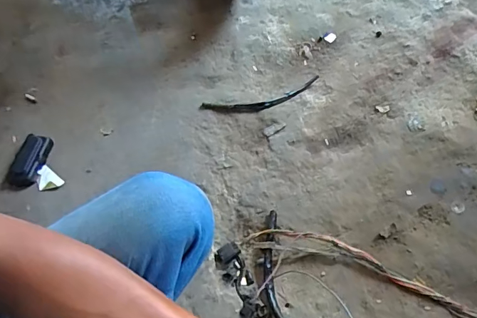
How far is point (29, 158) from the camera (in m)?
0.811
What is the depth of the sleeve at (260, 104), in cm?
95.2
